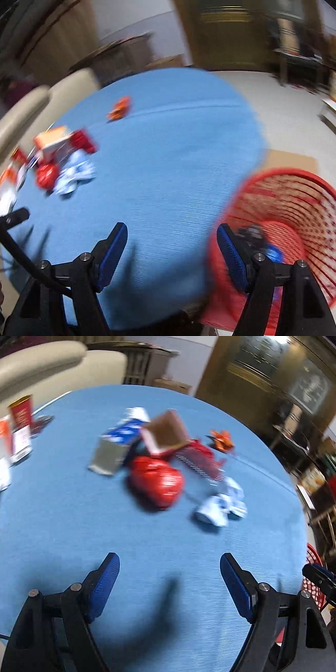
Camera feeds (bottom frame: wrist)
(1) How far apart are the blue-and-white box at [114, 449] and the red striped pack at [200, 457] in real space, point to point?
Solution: It comes to 4.8 inches.
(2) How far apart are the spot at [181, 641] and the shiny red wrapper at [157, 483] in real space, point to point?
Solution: It comes to 7.0 inches.
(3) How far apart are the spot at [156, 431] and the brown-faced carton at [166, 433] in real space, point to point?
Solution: It comes to 0.6 inches.
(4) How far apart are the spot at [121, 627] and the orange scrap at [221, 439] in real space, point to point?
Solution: It comes to 15.0 inches.
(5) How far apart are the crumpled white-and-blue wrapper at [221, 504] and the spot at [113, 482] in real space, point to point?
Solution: It comes to 5.9 inches.
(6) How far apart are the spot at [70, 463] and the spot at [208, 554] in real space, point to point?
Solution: It comes to 9.7 inches.
